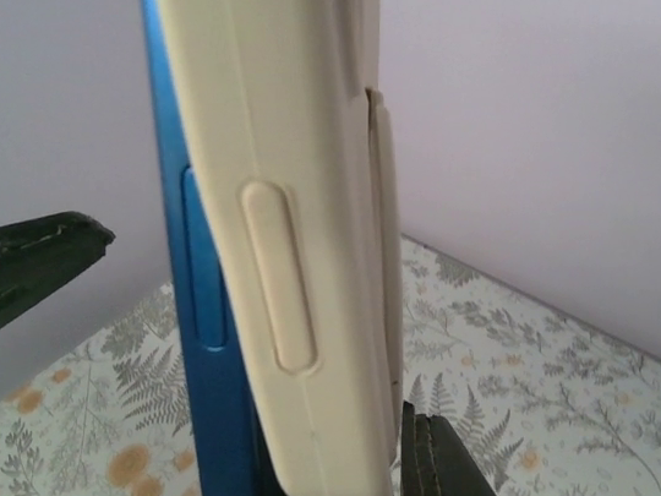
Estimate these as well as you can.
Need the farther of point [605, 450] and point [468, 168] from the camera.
point [468, 168]
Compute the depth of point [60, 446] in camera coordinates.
~54.3 centimeters
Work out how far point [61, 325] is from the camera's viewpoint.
~68.7 centimeters
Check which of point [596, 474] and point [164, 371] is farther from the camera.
point [164, 371]
